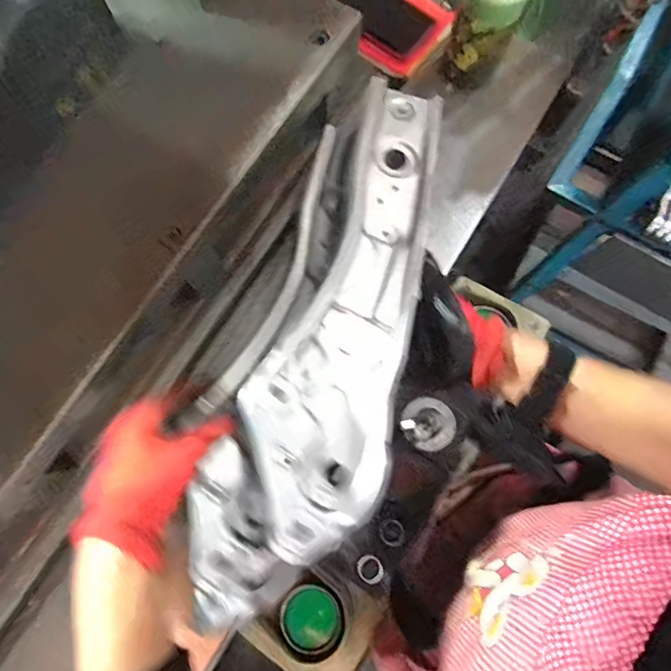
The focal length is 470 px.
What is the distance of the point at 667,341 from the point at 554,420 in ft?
4.206

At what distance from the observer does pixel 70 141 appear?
1.309 feet

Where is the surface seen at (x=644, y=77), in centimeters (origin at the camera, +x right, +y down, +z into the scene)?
(64.8, -54.1, 99.2)

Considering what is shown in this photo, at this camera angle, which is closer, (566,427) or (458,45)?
(566,427)

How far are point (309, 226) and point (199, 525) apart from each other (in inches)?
11.04

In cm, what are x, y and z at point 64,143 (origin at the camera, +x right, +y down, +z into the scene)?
(-22.7, -16.1, 39.6)

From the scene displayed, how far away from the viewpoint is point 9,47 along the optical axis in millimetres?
347

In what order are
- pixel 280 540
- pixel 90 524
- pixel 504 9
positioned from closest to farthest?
pixel 90 524
pixel 280 540
pixel 504 9

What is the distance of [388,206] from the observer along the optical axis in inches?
17.32

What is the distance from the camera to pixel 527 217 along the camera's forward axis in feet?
4.696

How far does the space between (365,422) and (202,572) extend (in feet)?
0.530

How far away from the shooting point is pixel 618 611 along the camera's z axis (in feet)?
0.683

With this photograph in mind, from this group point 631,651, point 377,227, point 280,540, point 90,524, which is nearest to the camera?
point 631,651

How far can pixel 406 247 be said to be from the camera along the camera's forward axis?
1.385 feet

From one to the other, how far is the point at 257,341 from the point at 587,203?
75.7 centimetres

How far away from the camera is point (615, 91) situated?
956mm

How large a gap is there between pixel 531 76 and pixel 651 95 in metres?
0.577

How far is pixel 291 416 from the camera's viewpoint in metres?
0.361

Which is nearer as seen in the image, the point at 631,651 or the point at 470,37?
the point at 631,651

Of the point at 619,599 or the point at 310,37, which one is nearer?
the point at 619,599

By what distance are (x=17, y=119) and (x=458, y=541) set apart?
0.569 meters

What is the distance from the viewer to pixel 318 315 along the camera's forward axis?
1.293 ft

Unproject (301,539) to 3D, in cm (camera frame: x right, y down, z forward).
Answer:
(-2.4, 14.3, 33.0)
